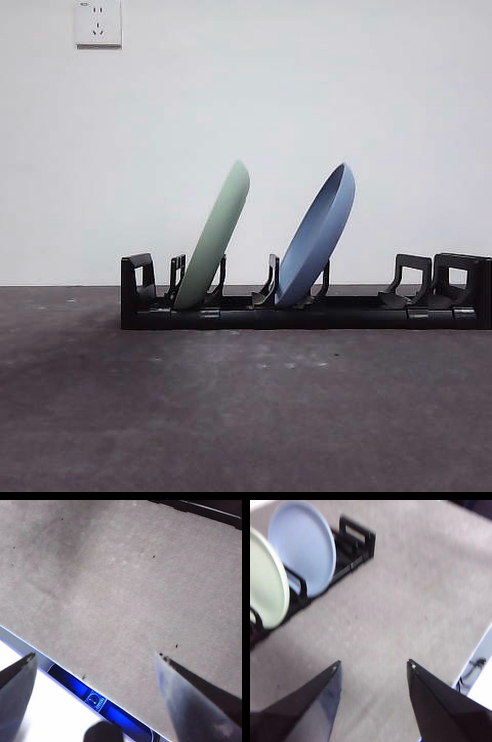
- L/R of the rack located at (203,508) w.r.t. gripper: right
- jaw tips to the rack located at (203,508) forward along the tool axis: 34 centimetres
- hand-cam up/down offset from the gripper's centerline to the rack located at (203,508): up by 9 centimetres
